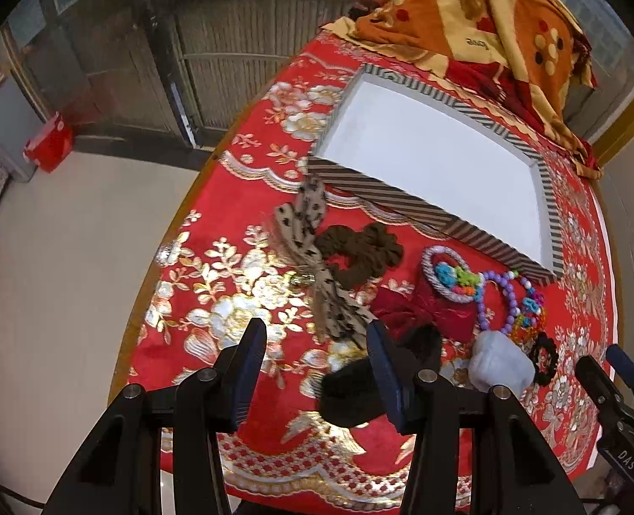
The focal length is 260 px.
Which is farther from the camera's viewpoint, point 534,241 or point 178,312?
point 534,241

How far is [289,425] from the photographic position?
0.582 feet

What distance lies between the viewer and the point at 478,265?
24.1 cm

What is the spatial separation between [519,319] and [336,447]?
225mm

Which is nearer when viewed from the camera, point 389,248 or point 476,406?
point 476,406

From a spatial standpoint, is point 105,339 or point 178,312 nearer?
point 178,312

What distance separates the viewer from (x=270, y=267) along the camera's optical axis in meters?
0.221

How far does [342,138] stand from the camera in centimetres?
27.8

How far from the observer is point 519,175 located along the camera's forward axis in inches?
11.87

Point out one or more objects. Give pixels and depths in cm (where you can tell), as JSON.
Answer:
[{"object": "red box", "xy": [49, 141]}, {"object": "leopard bow", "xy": [305, 250], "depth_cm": 20.5}]

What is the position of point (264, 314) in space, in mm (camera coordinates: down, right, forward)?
(46, -43, 207)

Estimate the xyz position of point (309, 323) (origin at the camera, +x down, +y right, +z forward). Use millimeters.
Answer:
(54, -6, 208)

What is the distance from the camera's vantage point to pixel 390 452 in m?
0.173

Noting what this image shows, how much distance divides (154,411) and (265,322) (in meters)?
0.145

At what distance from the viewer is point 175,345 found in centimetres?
18.8

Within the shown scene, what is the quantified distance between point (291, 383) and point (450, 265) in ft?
0.566

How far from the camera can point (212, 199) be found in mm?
229

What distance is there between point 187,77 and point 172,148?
50.8 cm
